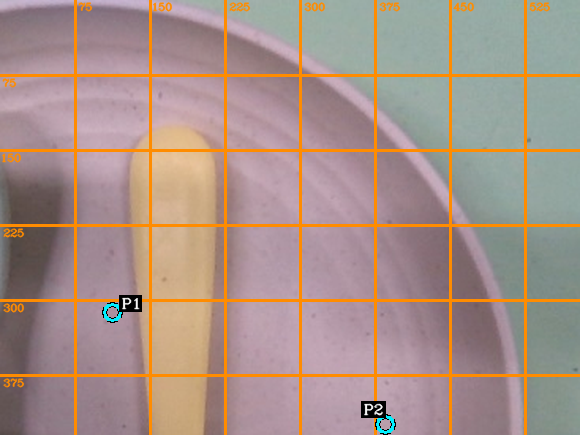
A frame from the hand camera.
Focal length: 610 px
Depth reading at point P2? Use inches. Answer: 6.3 inches
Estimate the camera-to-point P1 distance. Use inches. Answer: 6.1 inches
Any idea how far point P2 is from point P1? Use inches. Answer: 3.0 inches
